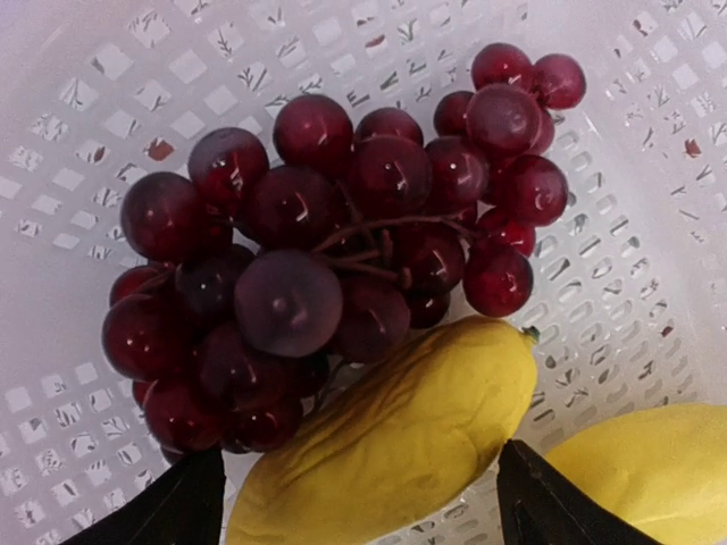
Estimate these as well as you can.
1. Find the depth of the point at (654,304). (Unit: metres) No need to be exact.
0.13
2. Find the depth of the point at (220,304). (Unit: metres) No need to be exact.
0.08
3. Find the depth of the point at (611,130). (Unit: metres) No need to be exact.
0.13
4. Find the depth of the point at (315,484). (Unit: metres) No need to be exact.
0.09
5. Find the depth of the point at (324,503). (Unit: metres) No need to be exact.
0.09
